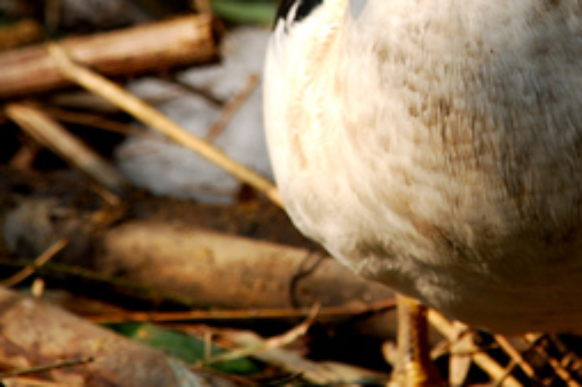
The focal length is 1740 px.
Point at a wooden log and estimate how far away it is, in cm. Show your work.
Location: (232, 269)
Edge pixels: (99, 246), (390, 296)
Apparent size = sqrt((390 - 99)^2 + (296 - 246)^2) = 295 px
True size ≈ 12.6 cm
Depth = focal length * true size / apparent size = 1740 * 12.6 / 295 = 74.3 cm
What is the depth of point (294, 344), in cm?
73.8
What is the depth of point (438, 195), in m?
0.58
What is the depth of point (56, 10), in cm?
95.7
